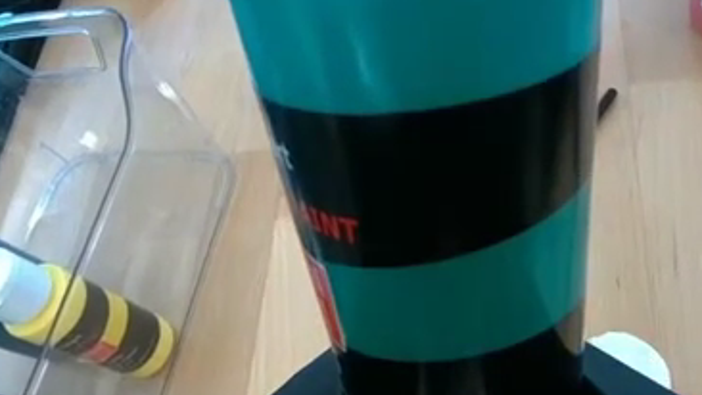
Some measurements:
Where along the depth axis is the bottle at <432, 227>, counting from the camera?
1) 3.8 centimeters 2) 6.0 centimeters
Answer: 2
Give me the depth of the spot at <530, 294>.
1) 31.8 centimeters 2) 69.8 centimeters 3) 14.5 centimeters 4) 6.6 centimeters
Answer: 4
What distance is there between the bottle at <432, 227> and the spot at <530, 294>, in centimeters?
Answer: 1.5 centimeters
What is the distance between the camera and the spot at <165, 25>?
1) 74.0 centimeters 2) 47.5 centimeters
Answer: 2
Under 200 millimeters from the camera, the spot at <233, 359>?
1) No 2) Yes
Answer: 1
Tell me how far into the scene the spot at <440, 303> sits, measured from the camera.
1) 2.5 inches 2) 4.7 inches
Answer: 1
